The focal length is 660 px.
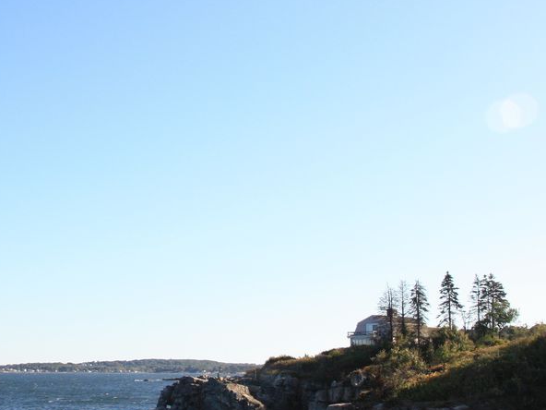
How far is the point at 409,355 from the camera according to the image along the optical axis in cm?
4456

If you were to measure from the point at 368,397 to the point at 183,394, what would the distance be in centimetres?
3034

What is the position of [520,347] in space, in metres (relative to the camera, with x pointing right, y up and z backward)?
(11.91, -7.02, -34.13)

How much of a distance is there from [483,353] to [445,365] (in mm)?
2128

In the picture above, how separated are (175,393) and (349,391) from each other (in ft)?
76.6

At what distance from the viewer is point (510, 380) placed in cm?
3146

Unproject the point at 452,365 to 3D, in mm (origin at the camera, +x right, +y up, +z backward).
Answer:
(9245, -8469, -36239)

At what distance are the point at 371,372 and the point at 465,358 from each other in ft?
31.8

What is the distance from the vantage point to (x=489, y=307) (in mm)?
72357

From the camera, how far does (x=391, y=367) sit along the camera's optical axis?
43771 millimetres

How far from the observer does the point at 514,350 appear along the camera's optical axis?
1350 inches

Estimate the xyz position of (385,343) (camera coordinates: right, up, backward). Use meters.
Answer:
(9.52, -12.20, -59.41)

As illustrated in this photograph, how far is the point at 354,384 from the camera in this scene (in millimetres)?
44809

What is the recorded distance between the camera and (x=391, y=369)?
42936 millimetres

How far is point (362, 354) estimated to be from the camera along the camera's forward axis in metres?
59.9

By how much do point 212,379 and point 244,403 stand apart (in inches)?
268

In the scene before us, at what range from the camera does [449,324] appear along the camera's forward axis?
228 ft

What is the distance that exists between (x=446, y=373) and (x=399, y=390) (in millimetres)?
2527
